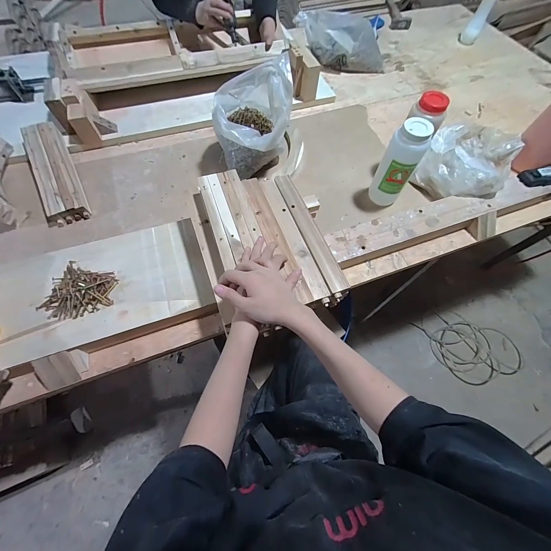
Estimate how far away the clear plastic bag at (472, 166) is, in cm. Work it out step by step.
Opposite edges: (412, 172), (510, 172)
Real size: about 28.1 cm
Apparent size = 510 - 412 = 98 px
Focal length: about 250 px
Depth = focal length * real size / apparent size = 250 * 28.1 / 98 = 71.7 cm
